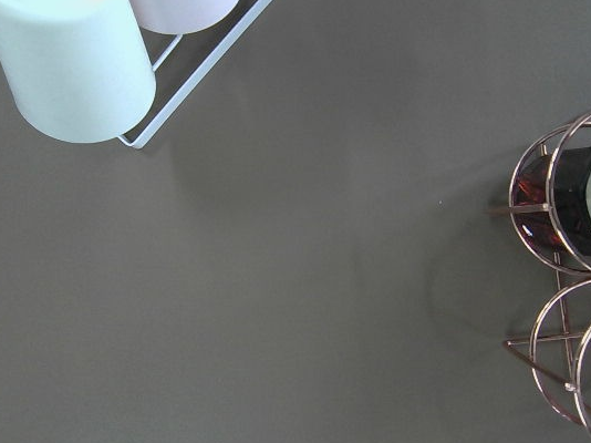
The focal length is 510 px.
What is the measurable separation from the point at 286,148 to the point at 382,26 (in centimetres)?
10.4

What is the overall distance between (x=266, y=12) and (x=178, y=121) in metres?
0.095

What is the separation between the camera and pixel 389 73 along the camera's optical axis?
0.345m

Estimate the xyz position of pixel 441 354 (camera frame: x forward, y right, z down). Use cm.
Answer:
(34.1, 9.7, 8.9)

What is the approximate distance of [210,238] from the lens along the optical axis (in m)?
0.357

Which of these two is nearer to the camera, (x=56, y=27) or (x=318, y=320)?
(x=56, y=27)

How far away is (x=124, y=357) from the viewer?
14.27 inches

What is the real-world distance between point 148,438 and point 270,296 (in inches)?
5.22

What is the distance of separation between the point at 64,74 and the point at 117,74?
22 mm

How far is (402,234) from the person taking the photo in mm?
344

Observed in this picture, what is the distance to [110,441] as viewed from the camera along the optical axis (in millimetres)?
363

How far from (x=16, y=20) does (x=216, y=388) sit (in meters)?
0.253

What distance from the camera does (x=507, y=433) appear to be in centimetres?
33.6

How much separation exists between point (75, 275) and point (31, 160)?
88 millimetres

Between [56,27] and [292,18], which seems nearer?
[56,27]

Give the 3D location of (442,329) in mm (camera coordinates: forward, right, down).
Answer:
(341, 98, 72)

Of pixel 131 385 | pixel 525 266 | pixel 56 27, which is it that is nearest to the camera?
pixel 56 27

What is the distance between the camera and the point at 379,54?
0.346m

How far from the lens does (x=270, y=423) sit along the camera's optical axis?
0.352 meters

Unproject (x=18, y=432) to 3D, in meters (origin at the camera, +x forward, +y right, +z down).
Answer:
(0.370, -0.200, 0.152)

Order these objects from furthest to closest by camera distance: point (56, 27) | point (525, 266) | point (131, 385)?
1. point (131, 385)
2. point (525, 266)
3. point (56, 27)

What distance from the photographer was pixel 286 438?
1.151 ft
